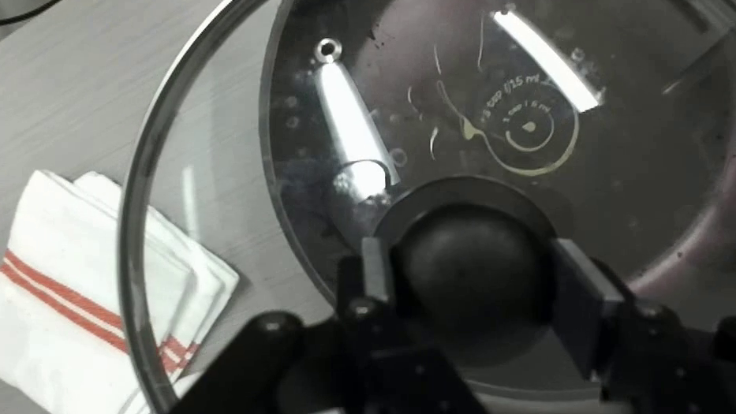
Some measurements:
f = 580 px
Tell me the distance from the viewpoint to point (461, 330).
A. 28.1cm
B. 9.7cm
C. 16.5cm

C

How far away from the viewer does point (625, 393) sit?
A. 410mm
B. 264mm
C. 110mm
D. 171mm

C

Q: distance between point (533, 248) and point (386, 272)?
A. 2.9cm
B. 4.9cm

B

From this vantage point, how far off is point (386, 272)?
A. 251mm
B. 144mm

B

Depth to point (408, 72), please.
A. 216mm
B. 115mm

A

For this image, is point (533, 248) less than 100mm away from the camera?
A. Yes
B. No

B

